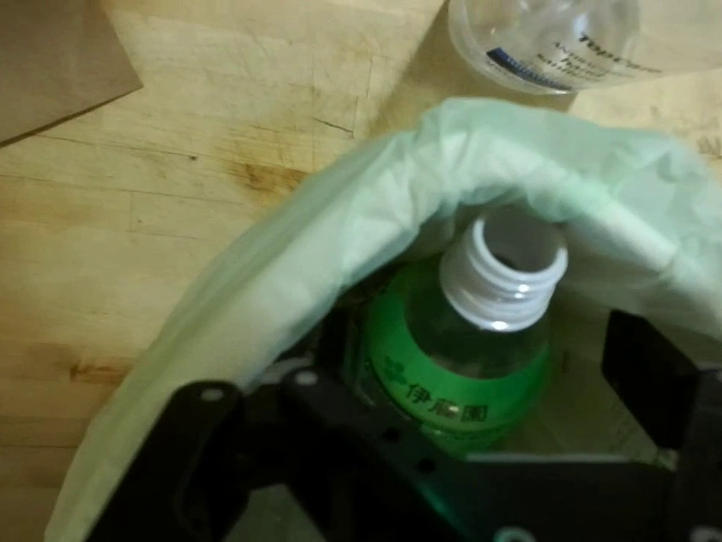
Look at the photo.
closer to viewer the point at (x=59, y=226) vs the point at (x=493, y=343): The point at (x=493, y=343)
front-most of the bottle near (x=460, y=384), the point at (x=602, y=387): The bottle near (x=460, y=384)
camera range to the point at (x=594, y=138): 6 in
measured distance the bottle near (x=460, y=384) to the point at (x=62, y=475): 12 in
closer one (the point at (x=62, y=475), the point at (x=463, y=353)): The point at (x=463, y=353)
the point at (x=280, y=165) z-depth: 13 in
